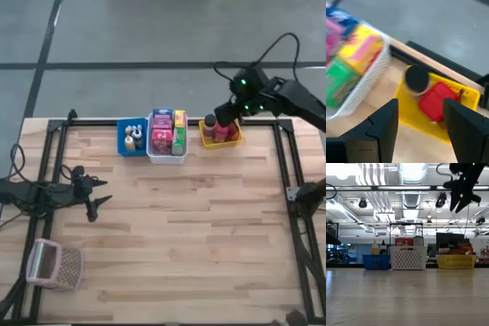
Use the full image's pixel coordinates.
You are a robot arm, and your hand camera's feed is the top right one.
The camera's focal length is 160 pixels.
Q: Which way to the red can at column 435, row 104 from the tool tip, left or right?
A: Right
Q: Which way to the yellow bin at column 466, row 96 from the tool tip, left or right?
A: Right
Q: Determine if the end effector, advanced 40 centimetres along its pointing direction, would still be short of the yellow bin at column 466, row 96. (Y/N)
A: N
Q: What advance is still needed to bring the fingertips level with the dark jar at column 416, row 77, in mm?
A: 136 millimetres
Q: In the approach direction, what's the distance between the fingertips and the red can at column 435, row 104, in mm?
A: 137 millimetres
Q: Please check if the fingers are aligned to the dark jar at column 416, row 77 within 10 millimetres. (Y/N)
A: N
